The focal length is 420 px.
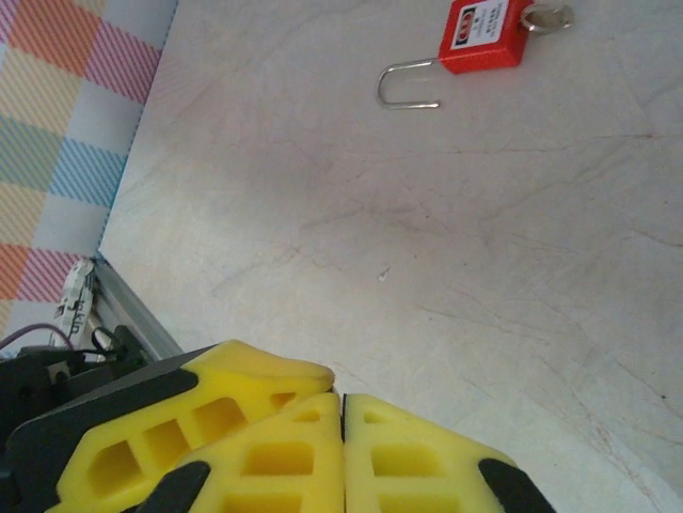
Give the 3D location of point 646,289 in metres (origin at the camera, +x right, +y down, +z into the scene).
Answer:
(0.139, 0.014, 0.186)

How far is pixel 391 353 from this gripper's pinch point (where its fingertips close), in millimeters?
180

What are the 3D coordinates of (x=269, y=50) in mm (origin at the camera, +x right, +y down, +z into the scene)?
(-68, -209, 420)

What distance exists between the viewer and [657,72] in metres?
0.197

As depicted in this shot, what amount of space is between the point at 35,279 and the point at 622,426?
0.747 meters

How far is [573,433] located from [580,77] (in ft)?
0.591

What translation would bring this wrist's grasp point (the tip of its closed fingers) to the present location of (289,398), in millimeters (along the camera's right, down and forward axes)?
(-13, 0, 12)

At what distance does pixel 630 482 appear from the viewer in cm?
17.9

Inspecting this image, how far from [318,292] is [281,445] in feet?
0.817

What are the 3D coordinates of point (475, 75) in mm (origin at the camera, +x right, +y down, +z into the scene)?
(87, -114, 261)

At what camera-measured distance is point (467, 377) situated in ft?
0.764

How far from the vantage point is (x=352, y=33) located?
343mm

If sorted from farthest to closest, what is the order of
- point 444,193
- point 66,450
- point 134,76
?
point 134,76 > point 444,193 > point 66,450

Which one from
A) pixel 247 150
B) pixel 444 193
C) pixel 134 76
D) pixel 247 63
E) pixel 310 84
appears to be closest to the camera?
pixel 444 193

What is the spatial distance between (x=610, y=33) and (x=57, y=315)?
2.237 ft

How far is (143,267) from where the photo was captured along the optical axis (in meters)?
0.528

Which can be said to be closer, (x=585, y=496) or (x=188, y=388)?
(x=188, y=388)

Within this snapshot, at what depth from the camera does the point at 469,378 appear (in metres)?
0.232

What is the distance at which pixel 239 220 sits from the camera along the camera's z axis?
404 millimetres

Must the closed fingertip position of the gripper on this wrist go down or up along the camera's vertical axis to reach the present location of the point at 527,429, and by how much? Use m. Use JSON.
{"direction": "down", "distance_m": 0.050}

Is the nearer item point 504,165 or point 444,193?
point 504,165

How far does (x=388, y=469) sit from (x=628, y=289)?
173 mm

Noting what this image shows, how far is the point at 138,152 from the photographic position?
1.981 ft

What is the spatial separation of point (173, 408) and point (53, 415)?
2.4 cm

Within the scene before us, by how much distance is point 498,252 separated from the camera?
0.765 feet

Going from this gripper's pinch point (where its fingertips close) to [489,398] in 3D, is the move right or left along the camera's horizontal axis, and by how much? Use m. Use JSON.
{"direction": "right", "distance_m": 0.080}

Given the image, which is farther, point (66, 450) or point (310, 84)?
point (310, 84)
